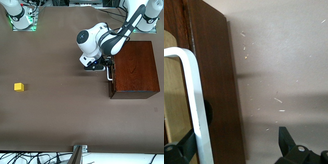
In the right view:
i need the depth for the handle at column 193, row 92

5.1 inches.

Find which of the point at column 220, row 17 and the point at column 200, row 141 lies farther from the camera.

The point at column 220, row 17.

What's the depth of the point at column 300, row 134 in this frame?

9.5 inches.

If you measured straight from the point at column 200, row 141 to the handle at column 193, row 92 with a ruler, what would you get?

2.0 inches.

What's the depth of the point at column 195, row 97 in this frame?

5.1 inches.

